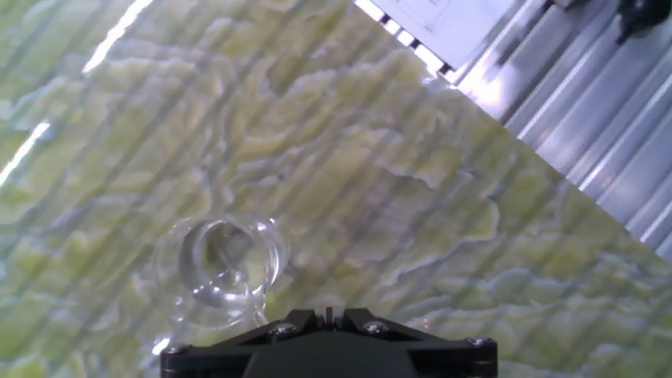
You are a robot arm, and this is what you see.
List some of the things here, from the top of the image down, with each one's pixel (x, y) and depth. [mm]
- silver metal profile: [555, 75]; 490 mm
- clear glass beaker: [210, 272]; 497 mm

